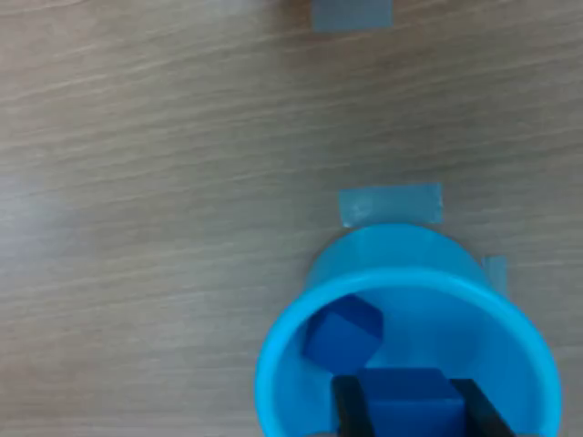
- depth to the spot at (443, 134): 23.0cm
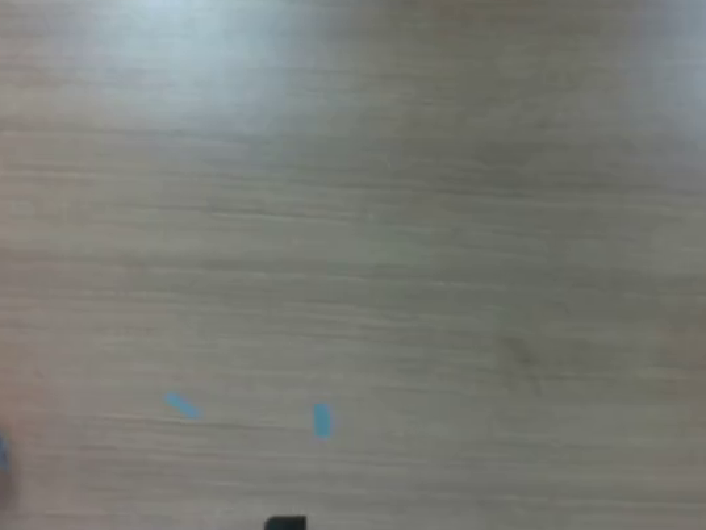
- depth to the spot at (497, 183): 48.6cm
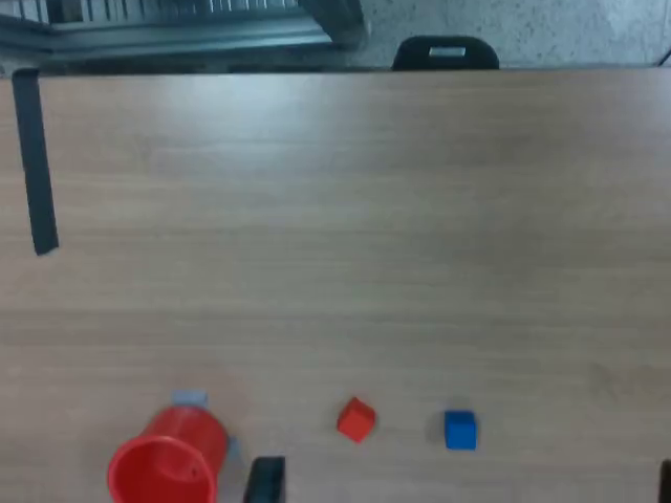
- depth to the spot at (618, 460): 59.5cm
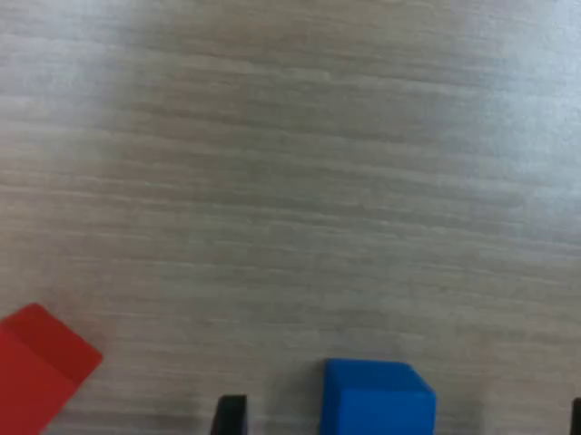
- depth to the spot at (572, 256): 17.3cm
